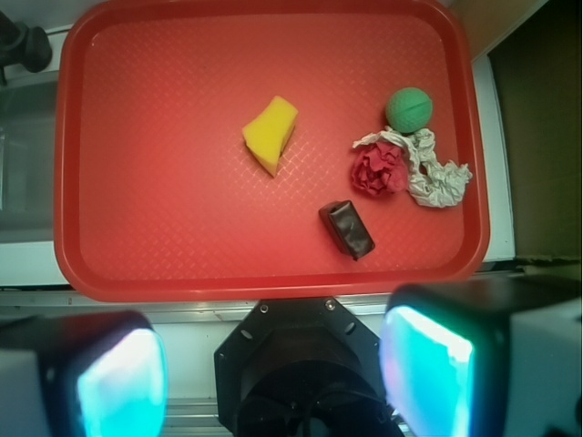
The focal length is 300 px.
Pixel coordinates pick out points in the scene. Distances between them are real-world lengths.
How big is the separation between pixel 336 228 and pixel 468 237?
14.0 cm

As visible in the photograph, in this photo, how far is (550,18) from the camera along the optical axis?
21.7cm

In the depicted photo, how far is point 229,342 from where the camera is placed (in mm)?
262

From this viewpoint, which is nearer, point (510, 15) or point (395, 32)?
point (510, 15)

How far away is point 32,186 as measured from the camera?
0.28 m

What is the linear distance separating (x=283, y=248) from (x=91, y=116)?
229 millimetres

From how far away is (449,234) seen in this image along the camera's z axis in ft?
0.94

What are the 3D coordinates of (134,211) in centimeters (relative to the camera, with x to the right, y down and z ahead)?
(-13.5, -1.1, 28.1)

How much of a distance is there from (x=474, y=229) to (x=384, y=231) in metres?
0.08

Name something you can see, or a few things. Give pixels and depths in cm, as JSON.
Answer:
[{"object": "black box", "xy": [347, 229], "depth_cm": 24.4}]

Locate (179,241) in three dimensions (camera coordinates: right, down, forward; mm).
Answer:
(-91, 18, 282)

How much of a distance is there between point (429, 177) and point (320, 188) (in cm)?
10.0

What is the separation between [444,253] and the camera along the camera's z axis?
0.932 feet

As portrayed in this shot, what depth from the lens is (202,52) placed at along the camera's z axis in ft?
0.95

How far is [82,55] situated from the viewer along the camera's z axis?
285mm

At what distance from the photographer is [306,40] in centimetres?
29.4
